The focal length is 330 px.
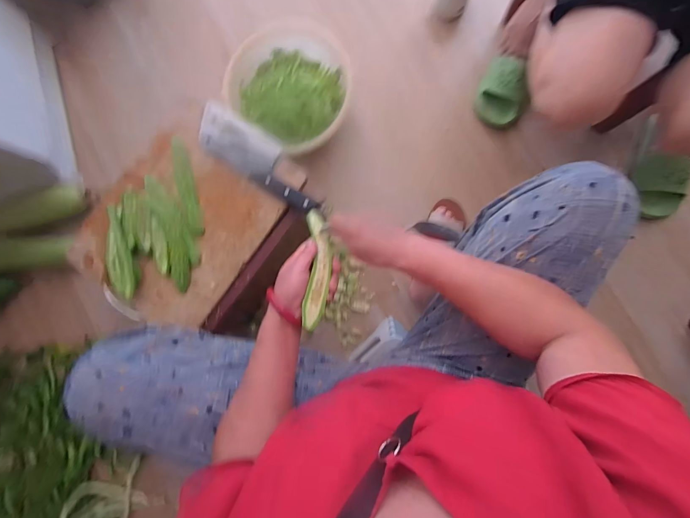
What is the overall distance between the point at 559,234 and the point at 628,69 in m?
0.26

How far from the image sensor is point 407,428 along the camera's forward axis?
291 mm

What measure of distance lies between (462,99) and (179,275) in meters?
0.74

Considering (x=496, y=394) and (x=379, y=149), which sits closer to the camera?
(x=496, y=394)

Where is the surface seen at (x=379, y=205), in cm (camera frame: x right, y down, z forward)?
(8.6, -13.5, 83.6)

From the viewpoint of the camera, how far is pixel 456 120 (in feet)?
2.61

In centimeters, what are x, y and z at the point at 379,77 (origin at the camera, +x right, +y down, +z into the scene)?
(8.4, -45.3, 82.2)

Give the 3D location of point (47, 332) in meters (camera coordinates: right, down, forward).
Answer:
(-0.826, 0.204, 0.902)

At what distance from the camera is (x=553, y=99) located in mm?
484

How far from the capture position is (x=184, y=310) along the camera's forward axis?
591 millimetres

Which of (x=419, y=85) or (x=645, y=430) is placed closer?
(x=645, y=430)

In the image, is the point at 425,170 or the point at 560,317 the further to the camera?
the point at 425,170

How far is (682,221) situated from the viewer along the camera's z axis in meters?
0.77

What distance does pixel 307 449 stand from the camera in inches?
11.90

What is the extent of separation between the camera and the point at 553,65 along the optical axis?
0.47 metres

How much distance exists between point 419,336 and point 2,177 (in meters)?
1.40

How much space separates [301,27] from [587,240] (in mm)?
840

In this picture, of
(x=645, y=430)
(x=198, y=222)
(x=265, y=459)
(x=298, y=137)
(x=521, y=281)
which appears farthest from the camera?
(x=298, y=137)

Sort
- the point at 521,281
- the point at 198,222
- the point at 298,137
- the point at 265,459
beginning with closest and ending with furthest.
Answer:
the point at 265,459, the point at 521,281, the point at 198,222, the point at 298,137

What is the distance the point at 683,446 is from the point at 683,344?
2.491ft

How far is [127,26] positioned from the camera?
85.2cm

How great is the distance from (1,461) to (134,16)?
1182 millimetres

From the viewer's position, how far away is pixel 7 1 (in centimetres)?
85.7
